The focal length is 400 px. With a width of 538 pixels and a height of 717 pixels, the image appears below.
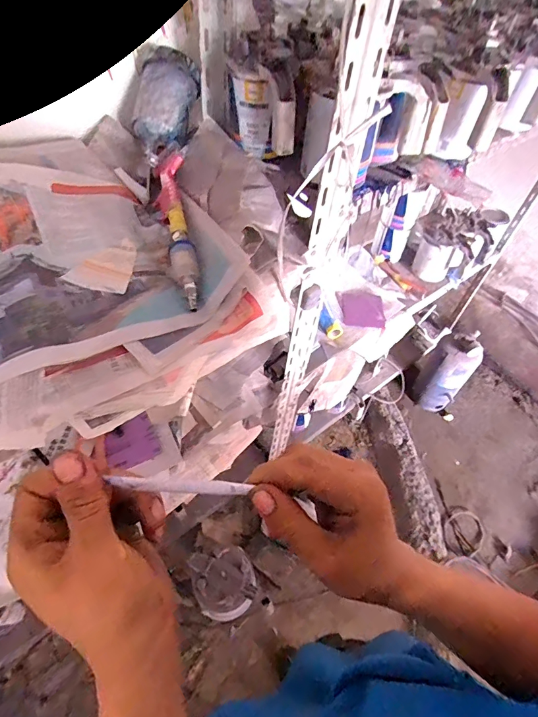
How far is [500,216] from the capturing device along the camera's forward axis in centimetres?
127.2

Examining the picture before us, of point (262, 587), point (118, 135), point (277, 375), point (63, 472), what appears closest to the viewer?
point (63, 472)

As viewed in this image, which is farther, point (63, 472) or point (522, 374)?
point (522, 374)

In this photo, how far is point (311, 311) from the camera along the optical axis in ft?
2.714

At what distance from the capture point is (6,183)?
52.3cm

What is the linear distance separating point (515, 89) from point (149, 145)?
0.694 m

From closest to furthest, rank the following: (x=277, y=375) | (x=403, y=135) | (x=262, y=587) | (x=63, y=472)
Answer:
(x=63, y=472) < (x=262, y=587) < (x=403, y=135) < (x=277, y=375)

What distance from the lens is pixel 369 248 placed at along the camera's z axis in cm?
134.0

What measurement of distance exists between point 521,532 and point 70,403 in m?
1.605

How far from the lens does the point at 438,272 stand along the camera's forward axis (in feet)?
4.269

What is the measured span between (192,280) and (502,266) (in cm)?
149.1

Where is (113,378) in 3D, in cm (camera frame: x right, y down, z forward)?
(-17.6, 2.3, 46.0)

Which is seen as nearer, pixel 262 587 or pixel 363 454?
pixel 262 587

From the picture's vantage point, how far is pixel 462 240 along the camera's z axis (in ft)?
3.938

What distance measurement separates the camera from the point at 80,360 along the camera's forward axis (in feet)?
1.481

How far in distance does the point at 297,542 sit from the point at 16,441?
328 millimetres

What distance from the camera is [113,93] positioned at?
0.712 meters

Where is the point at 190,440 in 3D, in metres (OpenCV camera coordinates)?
(-0.168, 0.176, 0.870)

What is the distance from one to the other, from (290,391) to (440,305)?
44.62 inches

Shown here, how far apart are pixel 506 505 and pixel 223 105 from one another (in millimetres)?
1603

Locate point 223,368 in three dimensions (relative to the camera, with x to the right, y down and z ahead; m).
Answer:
(-0.105, 0.024, 0.942)

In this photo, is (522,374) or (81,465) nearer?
(81,465)

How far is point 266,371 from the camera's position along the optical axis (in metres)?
1.006
